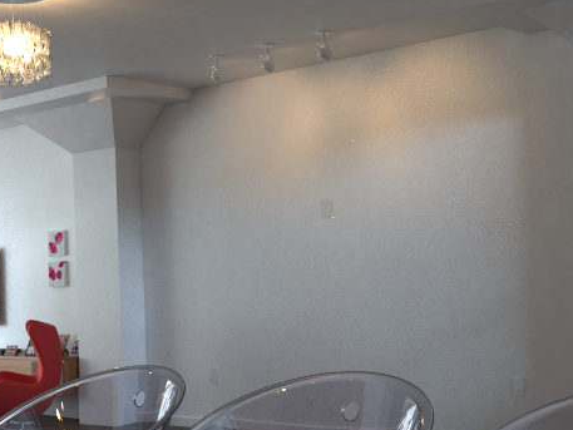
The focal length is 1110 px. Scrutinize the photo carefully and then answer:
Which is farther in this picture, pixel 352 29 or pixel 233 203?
pixel 233 203

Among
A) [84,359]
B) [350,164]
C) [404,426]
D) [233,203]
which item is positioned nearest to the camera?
[404,426]

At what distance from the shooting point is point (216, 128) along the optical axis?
9.70 m

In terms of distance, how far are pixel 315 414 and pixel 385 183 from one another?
6384mm

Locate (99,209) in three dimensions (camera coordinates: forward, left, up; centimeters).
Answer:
(1019, 172, 5)

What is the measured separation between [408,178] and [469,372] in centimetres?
152

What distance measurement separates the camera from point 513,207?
25.8ft

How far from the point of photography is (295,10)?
7288 millimetres

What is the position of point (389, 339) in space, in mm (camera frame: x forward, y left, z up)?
(8490, -782, -948)

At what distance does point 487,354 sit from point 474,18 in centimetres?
235

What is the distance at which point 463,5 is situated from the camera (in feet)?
23.1

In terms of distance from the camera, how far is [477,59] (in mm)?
8104

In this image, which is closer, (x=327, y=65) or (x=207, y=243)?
(x=327, y=65)

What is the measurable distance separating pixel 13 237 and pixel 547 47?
6102 millimetres

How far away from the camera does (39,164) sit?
443 inches

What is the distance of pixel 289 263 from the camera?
9.13 meters

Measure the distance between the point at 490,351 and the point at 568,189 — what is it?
126 cm

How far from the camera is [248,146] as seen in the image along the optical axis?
9.45 metres

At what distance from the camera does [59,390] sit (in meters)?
2.67

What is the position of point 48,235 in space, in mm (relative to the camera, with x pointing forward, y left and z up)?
(11086, 2397, -200)

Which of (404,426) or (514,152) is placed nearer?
(404,426)

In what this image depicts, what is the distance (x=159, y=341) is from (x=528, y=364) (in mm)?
3662

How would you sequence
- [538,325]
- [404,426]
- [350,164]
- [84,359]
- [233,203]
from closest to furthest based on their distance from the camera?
[404,426] < [538,325] < [350,164] < [233,203] < [84,359]
